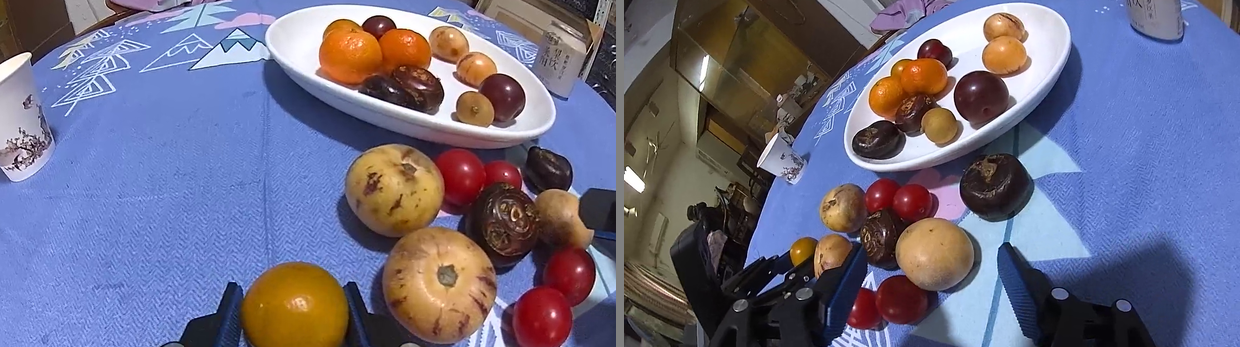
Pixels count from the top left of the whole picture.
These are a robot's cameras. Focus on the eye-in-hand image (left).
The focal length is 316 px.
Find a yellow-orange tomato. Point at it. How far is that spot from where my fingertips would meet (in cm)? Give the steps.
Where the fingertips would meet: pixel (289, 296), depth ≈ 13.1 cm
Yellow-orange tomato: pixel (295, 315), depth ≈ 9.1 cm
Forward = object depth - fingertip depth = 9.1 - 13.1 = -4.0 cm
Right of the fingertips ≈ 0.2 cm
Down from the fingertips ≈ -0.5 cm
Distance = sqrt(forward^2 + right^2 + down^2) = sqrt((-4.0)^2 + 0.2^2 + (-0.5)^2) = 4.0 cm
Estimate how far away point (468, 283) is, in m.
0.095
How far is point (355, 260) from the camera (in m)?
0.138
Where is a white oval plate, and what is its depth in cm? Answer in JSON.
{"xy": [295, 46], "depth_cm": 24.8}
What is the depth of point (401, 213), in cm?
11.9
